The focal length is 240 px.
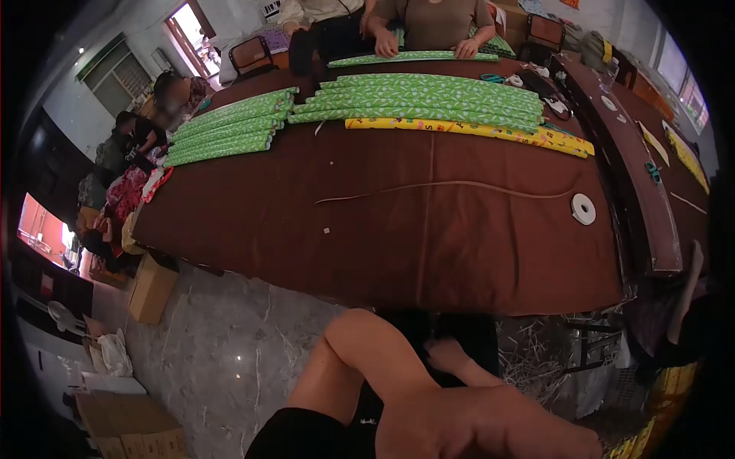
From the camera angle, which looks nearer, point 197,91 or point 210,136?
point 210,136

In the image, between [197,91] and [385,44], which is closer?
[385,44]

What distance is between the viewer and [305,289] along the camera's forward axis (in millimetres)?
548

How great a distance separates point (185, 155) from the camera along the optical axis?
748 millimetres

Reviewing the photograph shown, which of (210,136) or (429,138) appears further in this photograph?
(210,136)

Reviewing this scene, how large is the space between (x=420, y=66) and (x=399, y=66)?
8.6 cm

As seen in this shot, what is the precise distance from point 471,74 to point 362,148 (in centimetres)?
61.1

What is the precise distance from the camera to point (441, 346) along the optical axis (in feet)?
1.55

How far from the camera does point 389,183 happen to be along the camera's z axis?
20.18 inches

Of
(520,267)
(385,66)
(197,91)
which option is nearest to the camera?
(520,267)

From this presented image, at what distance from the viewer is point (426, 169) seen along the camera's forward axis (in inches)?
20.00

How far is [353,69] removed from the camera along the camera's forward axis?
0.78m

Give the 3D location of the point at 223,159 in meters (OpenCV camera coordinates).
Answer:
(-0.500, -0.246, 0.684)

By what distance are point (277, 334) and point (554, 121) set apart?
5.270 feet

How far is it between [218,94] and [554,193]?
6.828 feet

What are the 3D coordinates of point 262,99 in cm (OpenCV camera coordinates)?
(-36.2, -45.1, 66.4)

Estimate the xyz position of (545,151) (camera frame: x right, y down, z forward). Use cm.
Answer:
(47.3, -20.9, 46.4)

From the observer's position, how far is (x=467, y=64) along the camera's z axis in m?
0.71

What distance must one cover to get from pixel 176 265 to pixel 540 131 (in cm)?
228.1

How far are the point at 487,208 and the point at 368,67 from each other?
29.21 inches

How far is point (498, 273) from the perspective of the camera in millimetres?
385

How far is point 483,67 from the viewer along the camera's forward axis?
686mm

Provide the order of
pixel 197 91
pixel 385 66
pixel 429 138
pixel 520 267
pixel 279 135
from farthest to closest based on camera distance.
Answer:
pixel 197 91, pixel 385 66, pixel 279 135, pixel 429 138, pixel 520 267
